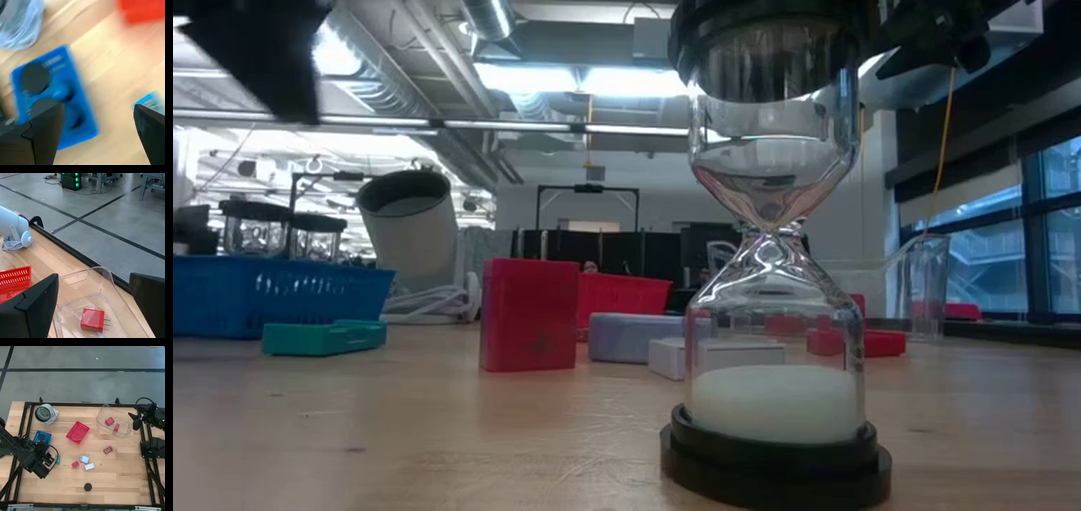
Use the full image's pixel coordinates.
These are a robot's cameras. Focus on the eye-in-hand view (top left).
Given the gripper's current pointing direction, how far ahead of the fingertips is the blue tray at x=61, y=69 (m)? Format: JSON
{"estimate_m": 0.149}

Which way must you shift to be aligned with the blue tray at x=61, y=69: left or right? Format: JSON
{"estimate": "left"}

